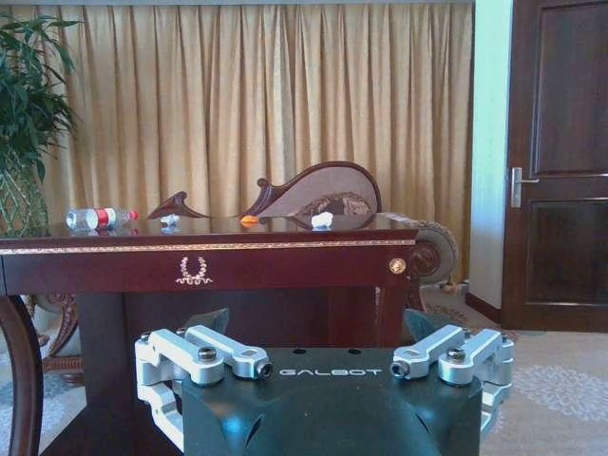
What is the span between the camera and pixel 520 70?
2.14m

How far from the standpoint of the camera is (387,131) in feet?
10.11

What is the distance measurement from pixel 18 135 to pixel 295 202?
5.878ft

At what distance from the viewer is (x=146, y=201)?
121.65 inches

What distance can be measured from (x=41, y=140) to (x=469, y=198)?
127.42 inches

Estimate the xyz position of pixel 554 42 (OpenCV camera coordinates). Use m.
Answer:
(1.441, -1.069, 2.091)

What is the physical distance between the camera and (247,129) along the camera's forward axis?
3069 millimetres

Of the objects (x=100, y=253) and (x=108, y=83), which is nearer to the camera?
(x=100, y=253)

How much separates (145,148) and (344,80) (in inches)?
67.91

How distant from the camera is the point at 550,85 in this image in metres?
2.12

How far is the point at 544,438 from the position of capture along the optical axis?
1344 millimetres

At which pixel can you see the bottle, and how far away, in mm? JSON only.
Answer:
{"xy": [97, 217], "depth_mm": 1071}

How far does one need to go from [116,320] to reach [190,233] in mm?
671

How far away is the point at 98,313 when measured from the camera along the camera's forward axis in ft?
4.61

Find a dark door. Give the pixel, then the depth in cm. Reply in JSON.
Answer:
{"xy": [560, 161], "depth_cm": 215.9}

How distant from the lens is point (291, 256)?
3.236ft

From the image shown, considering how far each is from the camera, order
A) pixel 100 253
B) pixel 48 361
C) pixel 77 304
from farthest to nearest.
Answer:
pixel 48 361, pixel 77 304, pixel 100 253

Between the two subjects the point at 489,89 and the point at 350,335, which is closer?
the point at 350,335

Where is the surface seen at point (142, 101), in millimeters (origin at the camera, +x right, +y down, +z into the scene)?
(-1268, -1048, 2988)
